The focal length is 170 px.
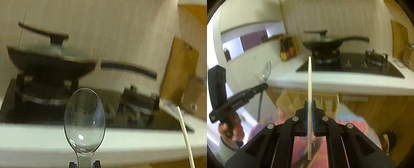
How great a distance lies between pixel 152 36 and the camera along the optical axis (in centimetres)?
103.9

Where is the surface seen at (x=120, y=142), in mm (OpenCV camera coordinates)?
(43, 140, 399)

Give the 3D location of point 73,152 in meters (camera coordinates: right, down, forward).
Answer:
(-0.059, 0.135, 0.319)

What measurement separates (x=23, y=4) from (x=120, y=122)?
694mm

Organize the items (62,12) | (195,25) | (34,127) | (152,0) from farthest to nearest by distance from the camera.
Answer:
(195,25) → (152,0) → (62,12) → (34,127)

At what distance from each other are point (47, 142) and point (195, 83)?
37.27 inches

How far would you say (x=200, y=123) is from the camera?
2.733ft

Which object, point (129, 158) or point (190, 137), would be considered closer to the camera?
point (129, 158)

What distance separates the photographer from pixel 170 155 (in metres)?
0.471

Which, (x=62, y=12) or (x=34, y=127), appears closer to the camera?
(x=34, y=127)

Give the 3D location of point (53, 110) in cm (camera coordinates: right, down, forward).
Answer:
(-14.2, 7.4, 46.8)

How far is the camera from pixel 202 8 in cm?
90.3

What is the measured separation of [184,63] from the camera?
117.0cm

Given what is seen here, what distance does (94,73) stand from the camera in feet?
3.137

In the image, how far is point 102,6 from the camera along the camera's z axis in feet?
2.836

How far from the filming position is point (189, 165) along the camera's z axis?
59.6 cm

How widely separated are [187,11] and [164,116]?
2.826 feet

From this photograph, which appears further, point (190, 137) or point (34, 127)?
point (190, 137)

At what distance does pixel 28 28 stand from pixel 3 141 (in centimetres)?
38.6

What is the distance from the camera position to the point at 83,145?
0.122m

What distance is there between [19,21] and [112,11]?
18.97 inches

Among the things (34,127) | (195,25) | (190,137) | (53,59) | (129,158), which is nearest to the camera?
(34,127)

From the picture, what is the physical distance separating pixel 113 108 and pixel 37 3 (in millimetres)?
611
